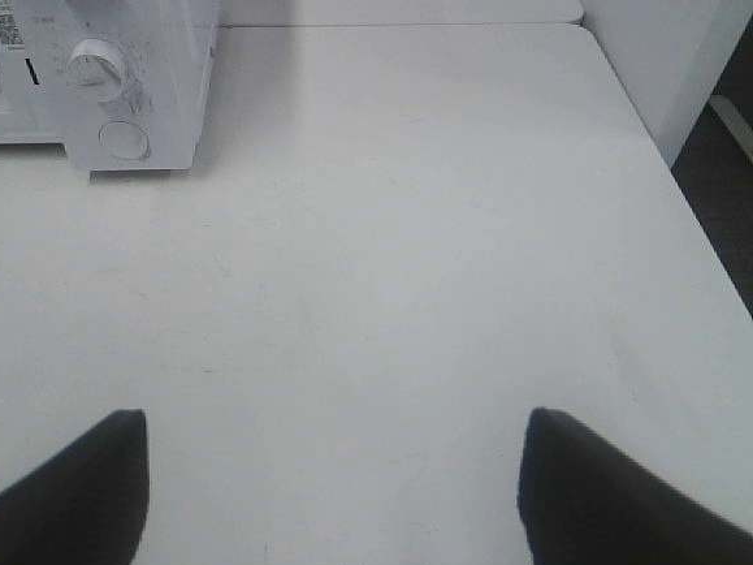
[request] If the image gets a direction arrow showing which way the gripper must move to reach the small round button at (x=124, y=139), does it point right or left?
[reply] left
[request] Suppose the image were accidentally flipped top-to-bottom. On which side of centre would the microwave at (x=104, y=78) then be, left or right?
[reply] left
